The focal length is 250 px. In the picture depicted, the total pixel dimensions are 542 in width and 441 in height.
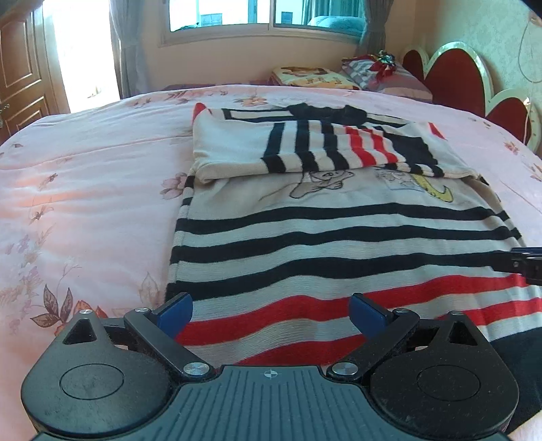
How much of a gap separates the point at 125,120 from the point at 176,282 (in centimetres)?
45.7

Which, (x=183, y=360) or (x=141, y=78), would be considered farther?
(x=141, y=78)

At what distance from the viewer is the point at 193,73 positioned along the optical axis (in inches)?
64.58

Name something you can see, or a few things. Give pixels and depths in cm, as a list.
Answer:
- striped sweater [339,244]: 21.0 cm
- pink bedspread [85,190]: 27.8 cm

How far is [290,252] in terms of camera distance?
7.98 inches

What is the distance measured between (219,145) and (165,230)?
5.41 inches

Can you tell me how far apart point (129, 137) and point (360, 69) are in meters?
1.620

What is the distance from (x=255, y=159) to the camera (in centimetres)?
26.7

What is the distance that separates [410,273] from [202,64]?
206.8cm

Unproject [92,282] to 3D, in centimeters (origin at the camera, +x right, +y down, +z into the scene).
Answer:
(-16.3, 4.3, 18.6)

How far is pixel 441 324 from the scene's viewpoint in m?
0.080

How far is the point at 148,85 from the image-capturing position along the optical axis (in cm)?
161.0

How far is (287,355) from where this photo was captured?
0.143 metres

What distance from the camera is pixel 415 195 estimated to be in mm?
271

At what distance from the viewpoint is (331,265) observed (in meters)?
0.194

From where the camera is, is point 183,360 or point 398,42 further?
point 398,42

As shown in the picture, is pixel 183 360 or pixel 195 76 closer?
pixel 183 360

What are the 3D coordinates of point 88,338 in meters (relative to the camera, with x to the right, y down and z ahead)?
(-0.073, 0.041, 0.076)
